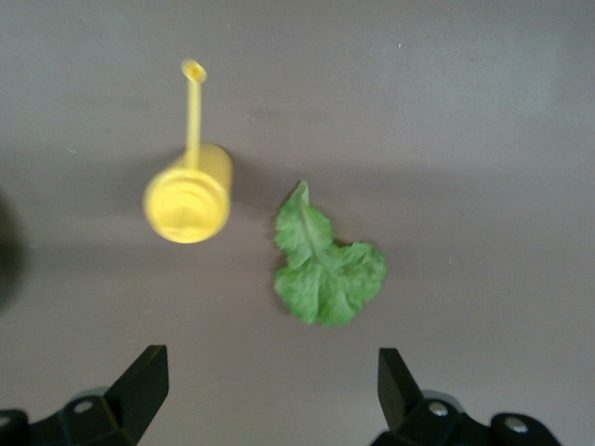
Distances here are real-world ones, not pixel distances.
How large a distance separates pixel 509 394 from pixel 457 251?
26.0 cm

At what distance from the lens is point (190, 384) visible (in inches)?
16.62

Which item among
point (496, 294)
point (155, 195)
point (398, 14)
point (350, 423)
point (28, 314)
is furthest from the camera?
point (350, 423)

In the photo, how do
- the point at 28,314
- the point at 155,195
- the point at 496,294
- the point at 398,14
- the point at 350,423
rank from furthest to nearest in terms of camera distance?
the point at 350,423
the point at 496,294
the point at 28,314
the point at 398,14
the point at 155,195

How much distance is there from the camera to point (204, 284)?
385 mm

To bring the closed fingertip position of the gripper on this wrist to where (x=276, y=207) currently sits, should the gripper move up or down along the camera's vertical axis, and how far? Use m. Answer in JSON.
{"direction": "up", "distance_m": 0.077}

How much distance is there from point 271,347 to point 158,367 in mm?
297

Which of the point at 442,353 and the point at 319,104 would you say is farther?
the point at 442,353

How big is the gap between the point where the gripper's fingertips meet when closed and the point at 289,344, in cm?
27.6

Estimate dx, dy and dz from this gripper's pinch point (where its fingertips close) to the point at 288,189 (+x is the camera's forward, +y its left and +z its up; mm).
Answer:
(202, 1, 96)

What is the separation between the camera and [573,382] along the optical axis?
52.5cm

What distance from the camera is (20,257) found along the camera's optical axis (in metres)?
0.346

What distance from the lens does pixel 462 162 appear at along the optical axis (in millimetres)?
386

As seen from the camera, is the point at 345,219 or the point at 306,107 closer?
the point at 306,107

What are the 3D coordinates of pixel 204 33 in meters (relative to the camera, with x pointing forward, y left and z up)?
(0.310, 0.083, 0.166)

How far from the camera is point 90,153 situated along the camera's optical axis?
32.7 cm

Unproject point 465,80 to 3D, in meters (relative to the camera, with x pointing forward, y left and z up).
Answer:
(0.359, -0.166, 0.145)

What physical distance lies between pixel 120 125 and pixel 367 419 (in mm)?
465

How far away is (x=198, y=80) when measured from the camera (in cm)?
31.6

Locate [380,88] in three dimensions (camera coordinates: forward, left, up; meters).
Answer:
(0.348, -0.078, 0.132)

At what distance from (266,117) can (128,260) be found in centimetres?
19.9

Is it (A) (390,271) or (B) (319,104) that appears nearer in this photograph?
(B) (319,104)

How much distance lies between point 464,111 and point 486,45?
65 mm

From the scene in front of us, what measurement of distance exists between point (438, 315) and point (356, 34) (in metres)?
0.334

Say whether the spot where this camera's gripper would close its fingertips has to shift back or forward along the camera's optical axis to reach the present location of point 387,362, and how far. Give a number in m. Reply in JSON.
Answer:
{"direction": "back", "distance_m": 0.030}

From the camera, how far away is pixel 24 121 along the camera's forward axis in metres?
0.310

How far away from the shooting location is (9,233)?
1.107 feet
